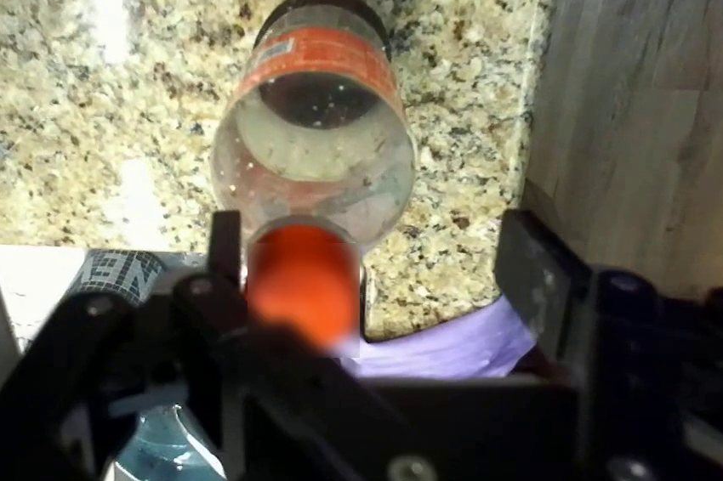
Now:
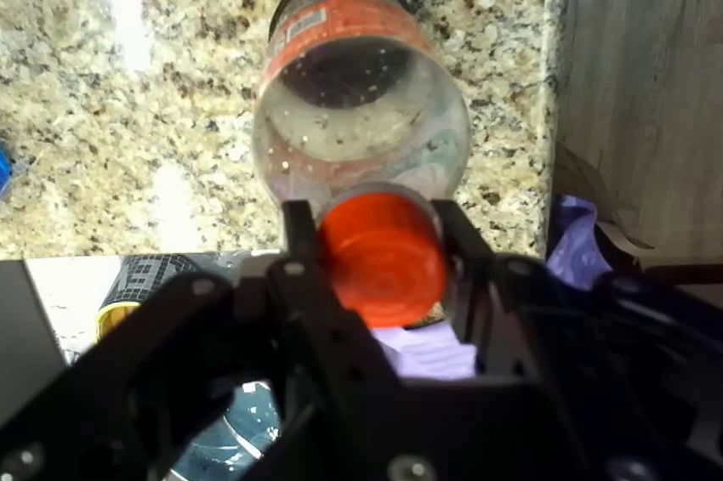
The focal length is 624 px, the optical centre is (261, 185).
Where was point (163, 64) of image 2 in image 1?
[155, 63]
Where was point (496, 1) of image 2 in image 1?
[483, 36]
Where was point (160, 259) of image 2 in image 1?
[126, 254]
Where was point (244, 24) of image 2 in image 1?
[239, 32]
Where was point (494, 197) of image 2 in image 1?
[464, 222]
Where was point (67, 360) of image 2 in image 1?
[20, 349]
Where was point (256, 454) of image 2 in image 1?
[207, 455]
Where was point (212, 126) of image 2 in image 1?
[197, 129]
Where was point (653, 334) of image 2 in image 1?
on the gripper
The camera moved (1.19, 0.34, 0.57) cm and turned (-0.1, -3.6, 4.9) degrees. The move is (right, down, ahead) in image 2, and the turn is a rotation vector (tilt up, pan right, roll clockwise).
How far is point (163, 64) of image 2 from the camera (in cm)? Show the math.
Match in image 1: (155, 63)
Lens distortion: small
Without the rotation = (155, 63) rotated by (0.1, 3.6, -4.9) degrees = (185, 71)
Disparity in x = 185 - 163 = 22 px
Pixels from centre = 185 - 261 = -76 px
Depth = (focal length * move right - pixels from centre * move ahead) / disparity = (624 * 1.19 - (-76) * 0.57) / 22 = (742.56 - (-43.32)) / 22 = 785.88 / 22 = 35.7 cm
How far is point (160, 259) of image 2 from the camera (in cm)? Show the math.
Match in image 1: (126, 254)
Lens distortion: small
Without the rotation = (126, 254) rotated by (0.1, 3.6, -4.9) degrees = (173, 262)
Disparity in x = 173 - 160 = 13 px
Pixels from centre = 173 - 261 = -88 px
Depth = (focal length * move right - pixels from centre * move ahead) / disparity = (624 * 1.19 - (-88) * 0.57) / 13 = (742.56 - (-50.16)) / 13 = 792.72 / 13 = 61.0 cm
